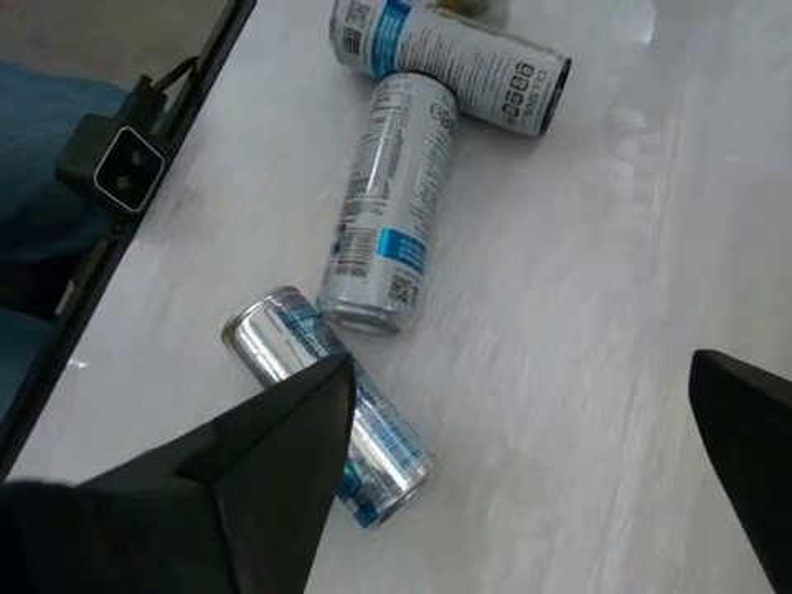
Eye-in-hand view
Would the blue label at (400,246) be described as being to the right of the gripper? Yes or no?
no
Determine if the blue label at (400,246) sits right or left of the can at (279,337) in the picture.
right
Relative to the can at (279,337), is the blue label at (400,246) up or down in the image?
up
